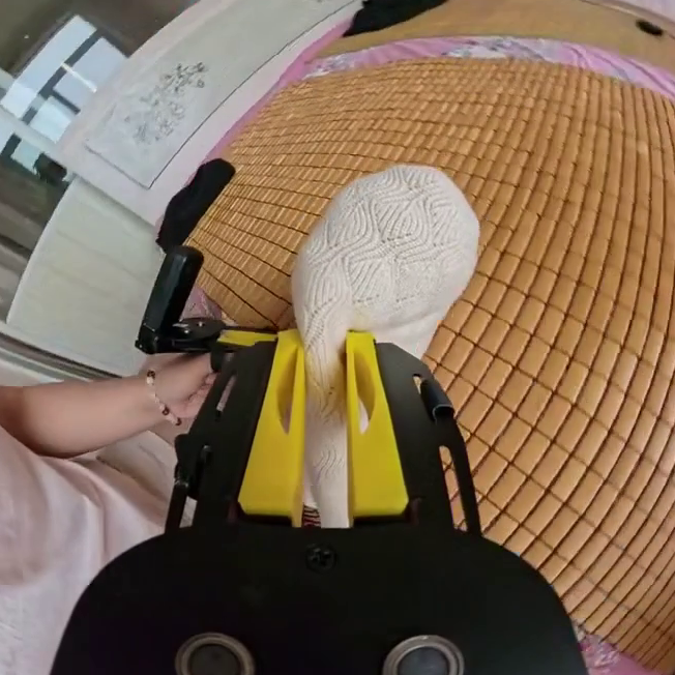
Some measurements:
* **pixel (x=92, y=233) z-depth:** 41 in.
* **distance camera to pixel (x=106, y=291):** 48 in.
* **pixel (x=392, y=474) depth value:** 3 in.
